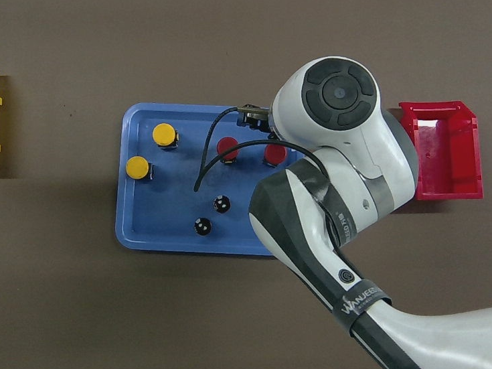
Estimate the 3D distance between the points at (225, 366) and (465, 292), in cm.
45.1
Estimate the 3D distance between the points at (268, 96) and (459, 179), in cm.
37.6
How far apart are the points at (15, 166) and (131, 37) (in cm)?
32.6
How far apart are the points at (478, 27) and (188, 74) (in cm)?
56.6
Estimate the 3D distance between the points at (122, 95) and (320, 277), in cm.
58.0
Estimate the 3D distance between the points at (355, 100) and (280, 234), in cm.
14.5
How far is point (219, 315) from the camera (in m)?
0.826
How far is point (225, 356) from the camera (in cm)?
81.5
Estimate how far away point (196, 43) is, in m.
0.883
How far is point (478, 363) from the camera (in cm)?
33.8
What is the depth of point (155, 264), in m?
0.840
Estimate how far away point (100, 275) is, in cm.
83.7
